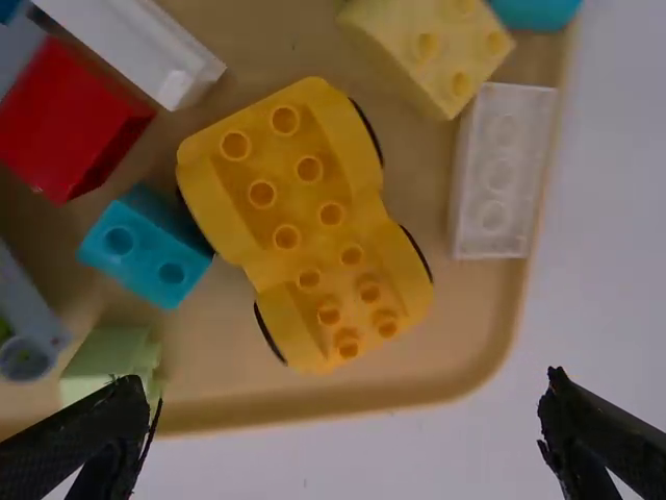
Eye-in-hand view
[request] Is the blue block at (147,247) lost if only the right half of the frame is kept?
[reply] Yes.
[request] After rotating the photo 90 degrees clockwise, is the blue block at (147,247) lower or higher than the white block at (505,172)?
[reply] Higher.
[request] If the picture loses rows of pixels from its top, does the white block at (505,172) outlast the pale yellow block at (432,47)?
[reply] Yes.
